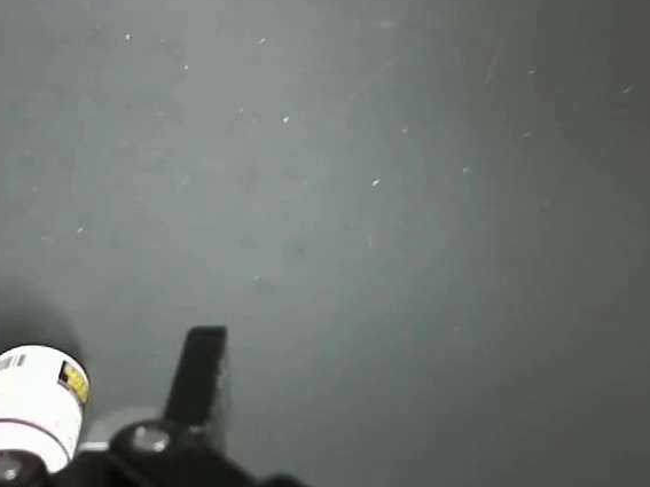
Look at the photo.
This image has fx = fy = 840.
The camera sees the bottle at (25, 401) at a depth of 16 inches.
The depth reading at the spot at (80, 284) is 17 inches.
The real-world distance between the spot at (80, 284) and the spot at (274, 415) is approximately 5 inches.
